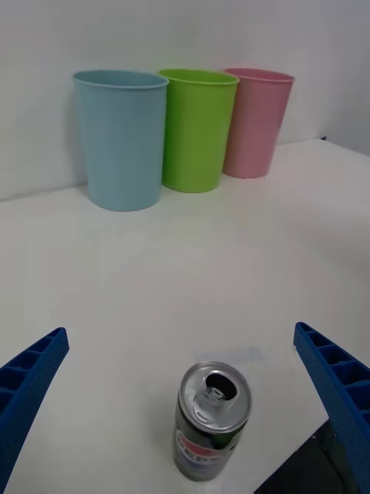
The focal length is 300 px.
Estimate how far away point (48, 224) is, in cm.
54.9
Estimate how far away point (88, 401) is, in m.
0.30
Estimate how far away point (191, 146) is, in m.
0.62
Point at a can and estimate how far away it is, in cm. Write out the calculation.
Pixel: (212, 421)
Opposite edges: (175, 417), (245, 426)
Size in pixels = sqrt((245 - 175)^2 + (426 - 417)^2) = 71 px
Physical size: about 5.1 cm
Depth = focal length * physical size / size in pixels = 300 * 5.1 / 71 = 21.5 cm
